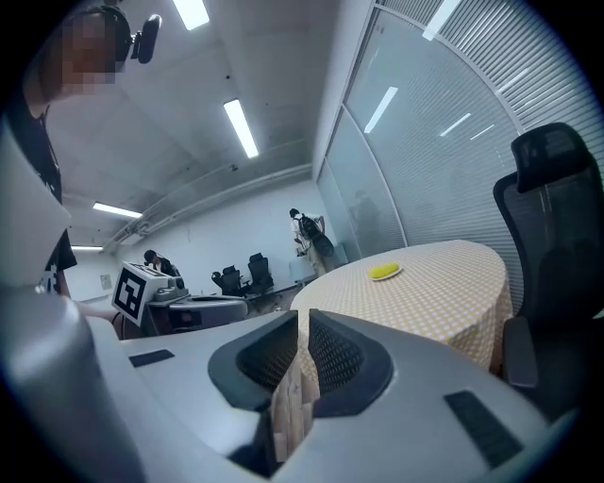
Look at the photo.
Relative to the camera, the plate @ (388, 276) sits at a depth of 0.6m.
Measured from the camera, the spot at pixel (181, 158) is 2.3m away.
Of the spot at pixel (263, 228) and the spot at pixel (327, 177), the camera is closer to the spot at pixel (327, 177).
